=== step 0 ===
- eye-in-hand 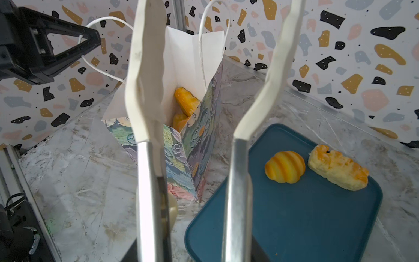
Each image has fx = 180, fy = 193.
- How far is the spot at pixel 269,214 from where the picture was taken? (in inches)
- Roughly 16.1 in.
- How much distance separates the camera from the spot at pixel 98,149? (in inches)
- Roughly 19.8 in.
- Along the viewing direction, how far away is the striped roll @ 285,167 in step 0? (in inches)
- Somewhere near 16.6 in.
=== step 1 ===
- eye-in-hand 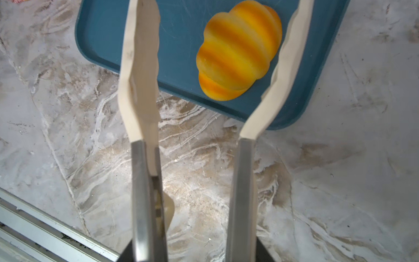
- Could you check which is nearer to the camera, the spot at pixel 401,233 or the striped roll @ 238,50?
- Should be the striped roll @ 238,50.
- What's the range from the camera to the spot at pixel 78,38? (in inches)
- I'd estimate 8.0 in.
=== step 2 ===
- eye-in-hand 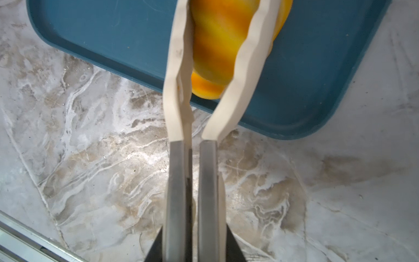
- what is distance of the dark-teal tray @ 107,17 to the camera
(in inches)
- 6.0 in or so.
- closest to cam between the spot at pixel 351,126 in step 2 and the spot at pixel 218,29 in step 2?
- The closer one is the spot at pixel 218,29 in step 2.
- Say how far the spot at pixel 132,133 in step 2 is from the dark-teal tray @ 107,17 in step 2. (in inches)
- Approximately 3.9 in.
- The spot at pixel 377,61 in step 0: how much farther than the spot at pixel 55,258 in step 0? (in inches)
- Depth difference is 3.2 in.
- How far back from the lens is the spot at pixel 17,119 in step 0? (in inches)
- Depth: 19.7 in.
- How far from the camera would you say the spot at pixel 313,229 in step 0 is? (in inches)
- Depth: 15.6 in.
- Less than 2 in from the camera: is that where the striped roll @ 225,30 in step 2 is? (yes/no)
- No
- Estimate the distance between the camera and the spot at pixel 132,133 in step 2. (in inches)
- Looks like 6.7 in.
